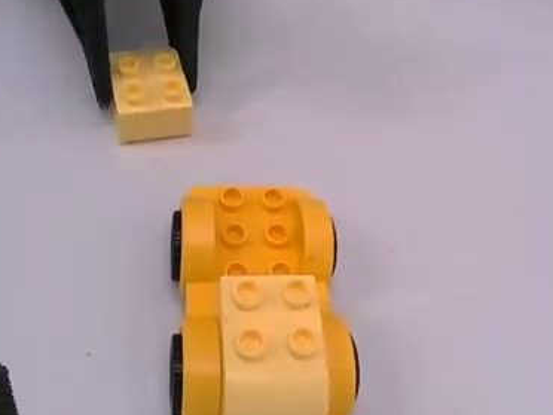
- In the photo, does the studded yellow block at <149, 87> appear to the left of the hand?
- yes
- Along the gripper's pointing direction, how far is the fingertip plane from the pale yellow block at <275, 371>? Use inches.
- 2.4 inches
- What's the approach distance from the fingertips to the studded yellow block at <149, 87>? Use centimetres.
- 17.1 centimetres
